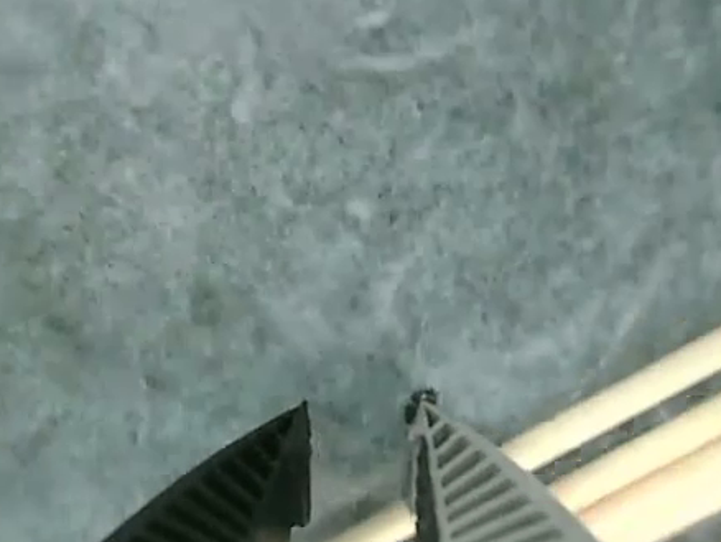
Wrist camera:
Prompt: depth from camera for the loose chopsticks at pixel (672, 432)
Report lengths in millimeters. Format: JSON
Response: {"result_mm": 120}

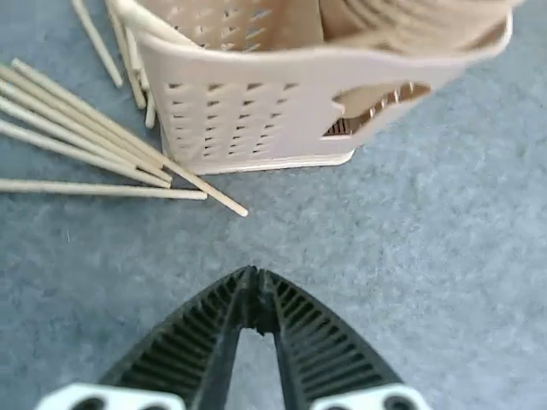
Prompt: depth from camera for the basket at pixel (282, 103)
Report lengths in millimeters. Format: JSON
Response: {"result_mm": 171}

